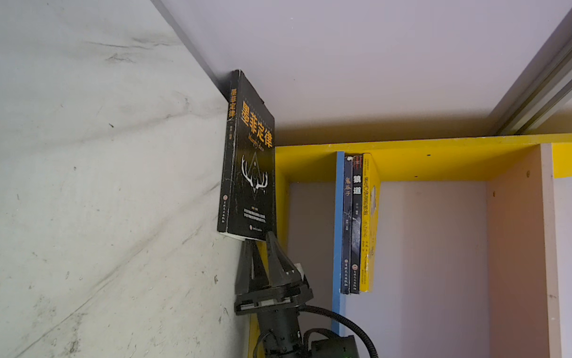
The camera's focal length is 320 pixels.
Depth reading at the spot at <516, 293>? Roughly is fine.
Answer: 528 millimeters
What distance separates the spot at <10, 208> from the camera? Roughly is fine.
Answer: 149 millimeters
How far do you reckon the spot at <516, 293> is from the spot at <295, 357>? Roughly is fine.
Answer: 358 millimeters
